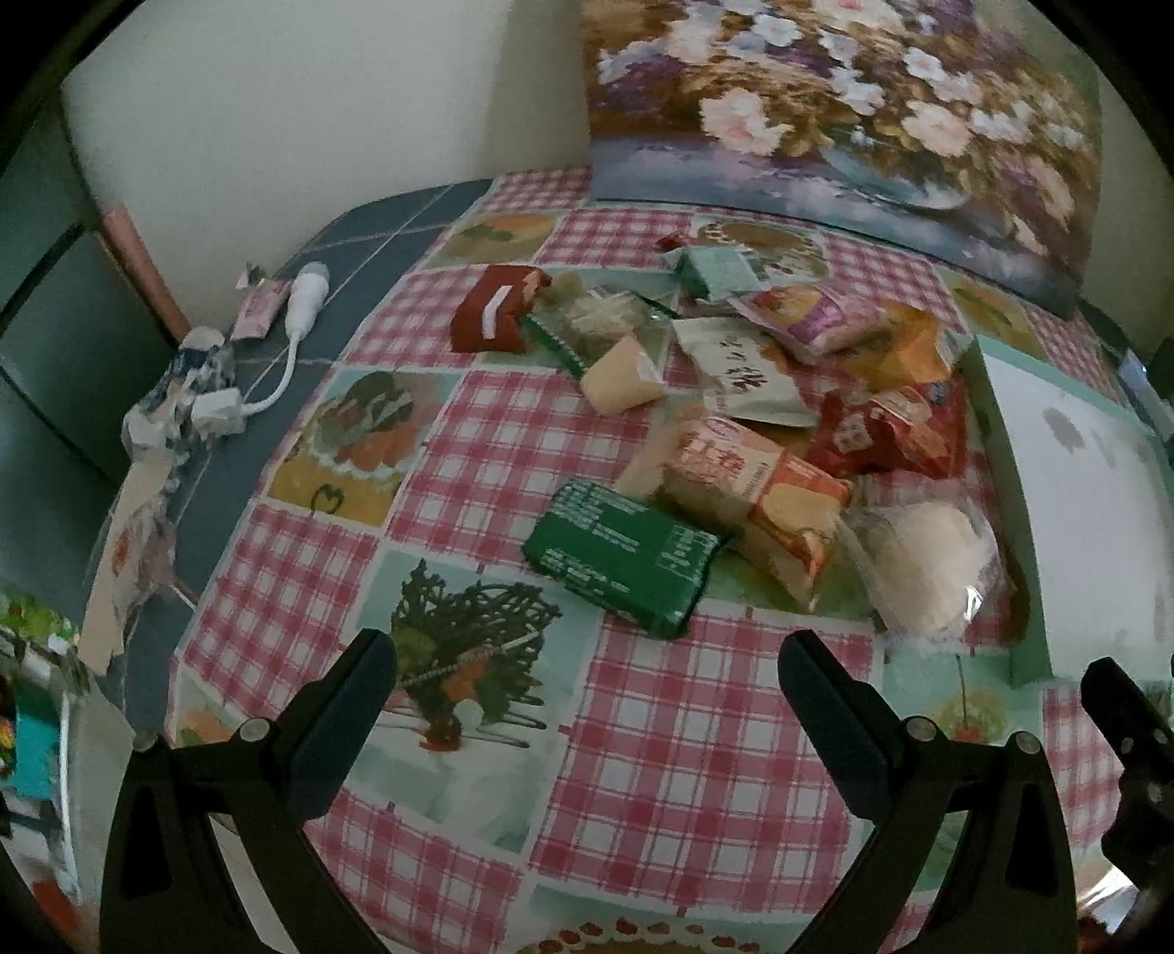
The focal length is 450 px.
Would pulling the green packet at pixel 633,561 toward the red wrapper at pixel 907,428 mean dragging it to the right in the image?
yes
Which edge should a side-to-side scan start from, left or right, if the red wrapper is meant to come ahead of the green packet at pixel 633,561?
right
